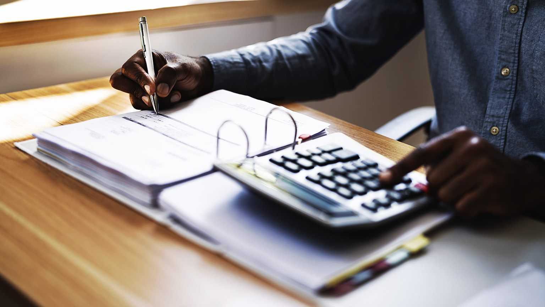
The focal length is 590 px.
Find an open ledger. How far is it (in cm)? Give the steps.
Location: (214, 199)
Edge pixels: (38, 133), (398, 261)
Size in pixels = sqrt((398 - 38)**2 + (261 - 133)**2) = 382 px
Real size ~ 36.9 cm
Depth = focal length * real size / size in pixels = 590 * 36.9 / 382 = 57.0 cm
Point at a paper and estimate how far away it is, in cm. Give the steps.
Location: (172, 138)
Edge pixels: (43, 149), (325, 123)
Size in pixels = sqrt((325 - 43)**2 + (149 - 123)**2) = 283 px
Real size ~ 31.3 cm
Depth = focal length * real size / size in pixels = 590 * 31.3 / 283 = 65.3 cm
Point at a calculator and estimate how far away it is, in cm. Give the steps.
Location: (331, 182)
Edge pixels: (214, 163), (430, 200)
Size in pixels = sqrt((430 - 214)**2 + (200 - 163)**2) = 219 px
Real size ~ 20.5 cm
Depth = focal length * real size / size in pixels = 590 * 20.5 / 219 = 55.2 cm
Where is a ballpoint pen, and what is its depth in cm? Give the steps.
Location: (148, 57)
Edge pixels: (143, 16), (157, 113)
Size in pixels = sqrt((157 - 143)**2 + (113 - 16)**2) = 98 px
Real size ~ 12.3 cm
Depth = focal length * real size / size in pixels = 590 * 12.3 / 98 = 74.1 cm
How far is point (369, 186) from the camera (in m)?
0.548
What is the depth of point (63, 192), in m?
0.577
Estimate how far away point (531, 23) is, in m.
0.791
